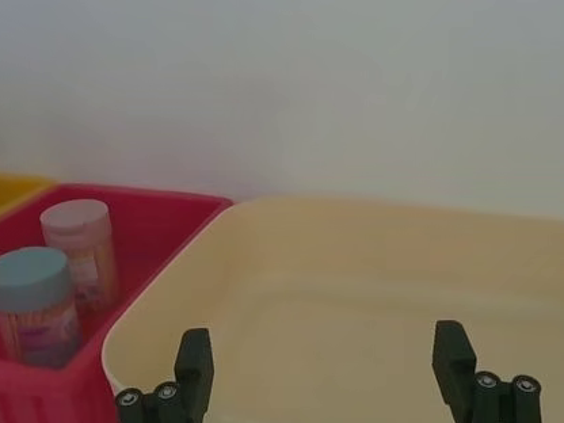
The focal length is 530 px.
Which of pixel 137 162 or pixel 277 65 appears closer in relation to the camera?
pixel 277 65

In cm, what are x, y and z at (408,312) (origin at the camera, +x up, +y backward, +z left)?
(-8.0, -41.5, -10.0)

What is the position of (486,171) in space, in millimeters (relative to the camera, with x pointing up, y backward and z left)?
(29, -386, -150)

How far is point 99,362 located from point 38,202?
242mm

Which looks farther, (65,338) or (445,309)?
(445,309)

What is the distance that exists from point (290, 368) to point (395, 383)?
0.238ft

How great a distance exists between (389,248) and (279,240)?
0.094 m

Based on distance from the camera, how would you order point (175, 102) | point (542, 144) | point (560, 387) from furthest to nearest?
point (175, 102) → point (542, 144) → point (560, 387)

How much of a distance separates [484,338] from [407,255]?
87 mm

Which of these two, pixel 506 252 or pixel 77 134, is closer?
pixel 506 252

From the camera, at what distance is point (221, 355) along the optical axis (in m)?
0.384

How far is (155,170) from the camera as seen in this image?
491 millimetres

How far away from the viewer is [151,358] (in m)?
0.317

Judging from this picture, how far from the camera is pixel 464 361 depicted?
0.501ft

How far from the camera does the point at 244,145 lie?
0.453m

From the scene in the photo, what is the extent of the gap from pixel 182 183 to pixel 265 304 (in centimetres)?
13.5

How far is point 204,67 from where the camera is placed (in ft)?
1.432

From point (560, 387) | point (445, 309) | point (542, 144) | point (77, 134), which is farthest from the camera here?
point (77, 134)

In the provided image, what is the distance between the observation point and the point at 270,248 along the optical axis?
46.0 cm

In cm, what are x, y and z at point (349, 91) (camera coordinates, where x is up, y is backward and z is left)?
(9.0, -40.3, -5.1)

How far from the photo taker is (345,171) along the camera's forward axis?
430 mm

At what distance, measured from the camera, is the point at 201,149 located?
46.7cm

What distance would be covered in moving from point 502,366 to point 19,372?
28.8 centimetres
